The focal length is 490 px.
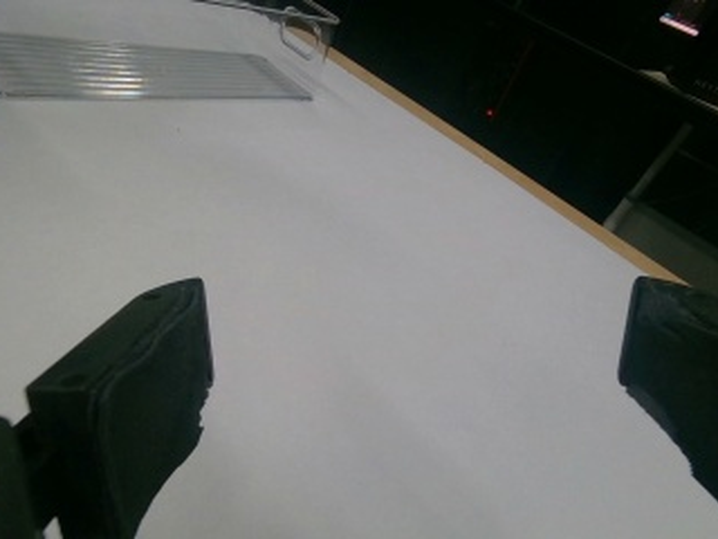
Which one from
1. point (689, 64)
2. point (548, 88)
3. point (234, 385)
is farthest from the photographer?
point (548, 88)

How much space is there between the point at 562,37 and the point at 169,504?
117.7 cm

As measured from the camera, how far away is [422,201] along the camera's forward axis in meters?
0.373

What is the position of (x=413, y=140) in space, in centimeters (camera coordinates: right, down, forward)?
(5.3, -12.4, 46.7)

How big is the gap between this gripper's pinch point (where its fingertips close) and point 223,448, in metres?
0.102

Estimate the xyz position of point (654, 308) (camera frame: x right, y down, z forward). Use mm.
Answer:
(51, 7, 83)

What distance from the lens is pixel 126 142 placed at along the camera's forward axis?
29.8cm

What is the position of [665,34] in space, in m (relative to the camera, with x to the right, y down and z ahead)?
(0.870, -0.666, 1.348)

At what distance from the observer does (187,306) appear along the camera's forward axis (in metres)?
0.082

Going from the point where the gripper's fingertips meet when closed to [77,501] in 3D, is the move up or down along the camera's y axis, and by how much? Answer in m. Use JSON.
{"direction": "down", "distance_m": 0.022}

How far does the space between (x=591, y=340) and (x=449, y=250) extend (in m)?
0.106

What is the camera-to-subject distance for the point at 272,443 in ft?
0.590

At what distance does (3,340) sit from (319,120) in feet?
1.015

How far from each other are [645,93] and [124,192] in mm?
1094

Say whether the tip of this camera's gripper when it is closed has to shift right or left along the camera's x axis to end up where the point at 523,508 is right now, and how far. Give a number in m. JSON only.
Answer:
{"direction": "right", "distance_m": 0.054}

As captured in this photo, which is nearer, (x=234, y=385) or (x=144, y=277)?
(x=234, y=385)

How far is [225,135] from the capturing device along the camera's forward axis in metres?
0.348

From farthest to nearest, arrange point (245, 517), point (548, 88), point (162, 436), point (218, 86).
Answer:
point (548, 88)
point (218, 86)
point (245, 517)
point (162, 436)

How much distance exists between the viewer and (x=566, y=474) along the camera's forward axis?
0.214 m

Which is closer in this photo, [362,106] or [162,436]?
[162,436]

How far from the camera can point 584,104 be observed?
156.2 centimetres

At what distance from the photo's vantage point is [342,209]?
323mm

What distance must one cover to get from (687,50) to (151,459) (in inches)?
53.96

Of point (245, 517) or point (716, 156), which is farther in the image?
point (716, 156)

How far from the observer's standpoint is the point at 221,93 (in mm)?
396

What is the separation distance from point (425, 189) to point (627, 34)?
1340mm

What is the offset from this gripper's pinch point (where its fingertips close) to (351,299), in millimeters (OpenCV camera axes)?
(-16, 9, 145)
